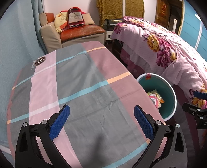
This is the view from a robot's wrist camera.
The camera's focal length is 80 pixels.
> is the spot at pixel x=39, y=46 nearer to camera compared to the bottle-shaped hennessy cushion @ x=75, y=18
Yep
> How far into the scene is the table @ x=80, y=80, counting from the camera?
24.7 cm
> How far off is the spot at pixel x=70, y=56 from whoever took this picture?
33.8 cm
